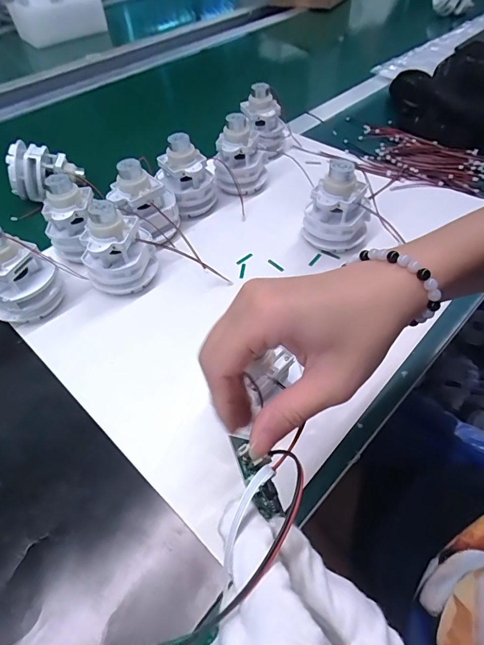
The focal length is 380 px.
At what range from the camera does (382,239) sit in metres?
0.42

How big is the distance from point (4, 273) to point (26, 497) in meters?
0.19

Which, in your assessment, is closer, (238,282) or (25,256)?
(25,256)

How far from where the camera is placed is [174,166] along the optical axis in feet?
1.37

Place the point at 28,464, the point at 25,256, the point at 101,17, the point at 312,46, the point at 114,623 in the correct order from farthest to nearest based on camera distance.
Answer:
the point at 312,46, the point at 101,17, the point at 25,256, the point at 28,464, the point at 114,623

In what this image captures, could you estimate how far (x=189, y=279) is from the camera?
1.274 feet

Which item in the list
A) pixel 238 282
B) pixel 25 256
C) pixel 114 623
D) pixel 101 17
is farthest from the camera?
pixel 101 17

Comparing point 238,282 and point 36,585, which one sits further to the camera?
point 238,282

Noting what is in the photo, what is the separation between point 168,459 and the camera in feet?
1.01

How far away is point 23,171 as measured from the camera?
46.7cm

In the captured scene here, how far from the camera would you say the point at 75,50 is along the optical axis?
101.4 cm

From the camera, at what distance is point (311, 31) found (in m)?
1.06

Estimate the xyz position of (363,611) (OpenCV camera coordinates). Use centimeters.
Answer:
(4.4, 10.6, 13.7)

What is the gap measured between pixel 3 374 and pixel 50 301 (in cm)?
7.8

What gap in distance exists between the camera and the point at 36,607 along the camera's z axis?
0.741 ft

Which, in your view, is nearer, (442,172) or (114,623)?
(114,623)

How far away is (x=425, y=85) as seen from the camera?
0.55m

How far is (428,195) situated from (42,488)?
1.697 ft

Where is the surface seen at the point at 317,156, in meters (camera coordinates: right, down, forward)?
(0.108, -0.237, 0.537)

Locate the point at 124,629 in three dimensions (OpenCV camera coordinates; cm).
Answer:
(-6.8, 17.7, 21.6)

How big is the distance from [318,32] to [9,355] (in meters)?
1.21

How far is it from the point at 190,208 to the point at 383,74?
0.55 m

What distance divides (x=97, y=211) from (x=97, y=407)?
178 millimetres
